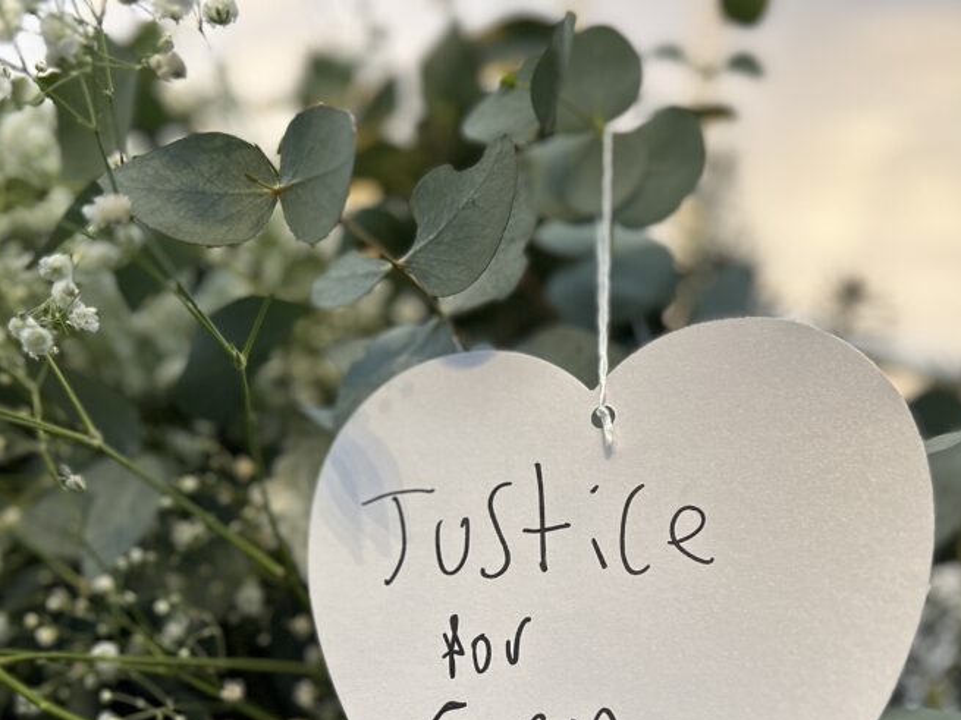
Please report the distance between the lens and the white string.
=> Roughly 35.1 cm.
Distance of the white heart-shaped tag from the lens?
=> Roughly 32.5 cm.
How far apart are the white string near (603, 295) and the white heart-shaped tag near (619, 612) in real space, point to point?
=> Roughly 6.5 cm.
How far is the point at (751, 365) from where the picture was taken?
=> Roughly 32.4 cm.
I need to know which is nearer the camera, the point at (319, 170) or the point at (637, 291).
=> The point at (319, 170).
